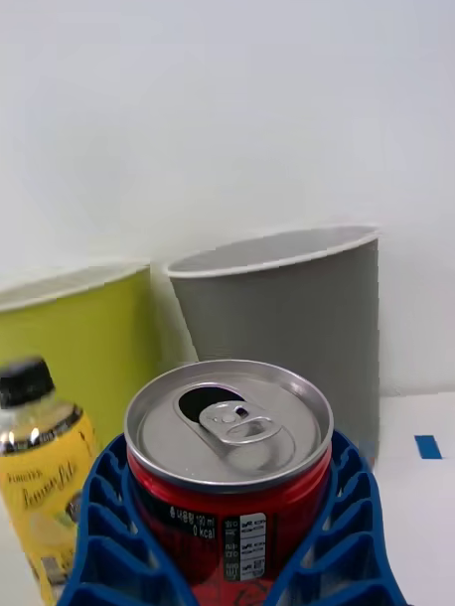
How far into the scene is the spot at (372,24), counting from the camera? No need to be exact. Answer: Depth: 15in.
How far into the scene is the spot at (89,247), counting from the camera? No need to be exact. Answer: Depth: 20in.
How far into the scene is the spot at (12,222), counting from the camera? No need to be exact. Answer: Depth: 20in.
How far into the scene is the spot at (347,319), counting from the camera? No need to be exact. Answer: Depth: 12in.
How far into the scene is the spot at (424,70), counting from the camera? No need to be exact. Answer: Depth: 15in.
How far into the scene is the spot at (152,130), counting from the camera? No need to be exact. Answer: Depth: 18in.
